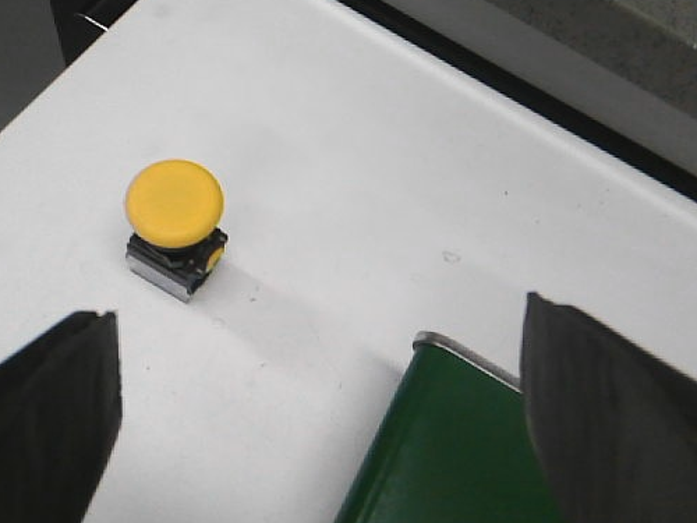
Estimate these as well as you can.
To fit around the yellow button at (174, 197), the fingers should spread 0.037 m.
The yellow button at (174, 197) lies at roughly 0.269 m from the camera.
